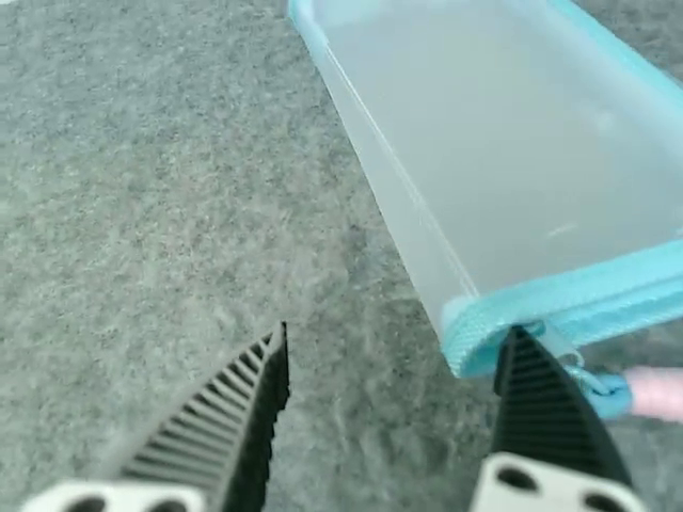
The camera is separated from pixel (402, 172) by 181 mm.
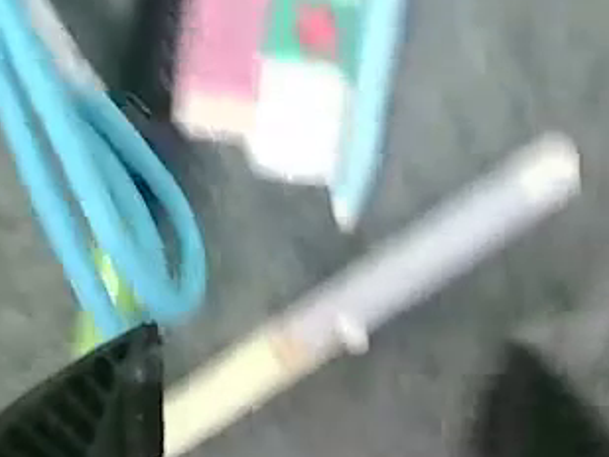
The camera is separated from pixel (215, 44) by 173 mm.
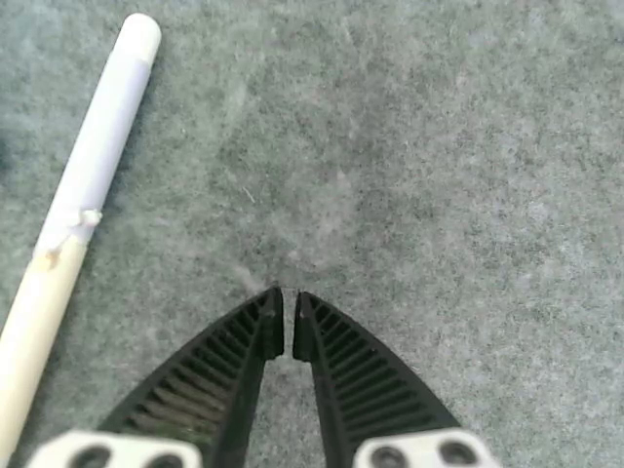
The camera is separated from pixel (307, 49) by 157 mm.
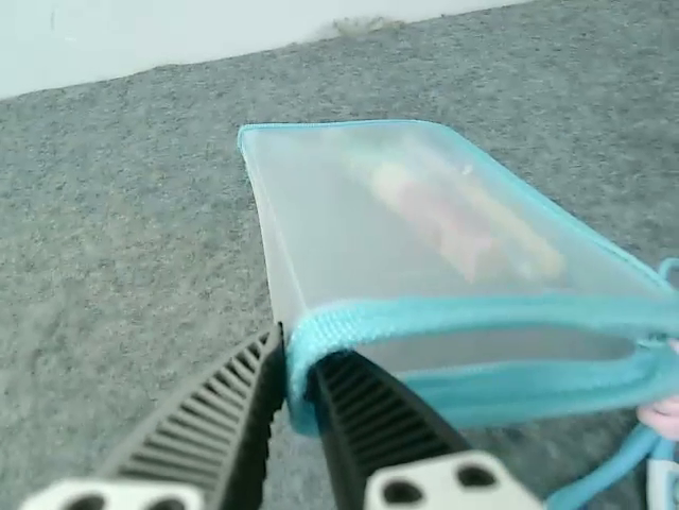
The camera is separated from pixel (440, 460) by 77 mm.
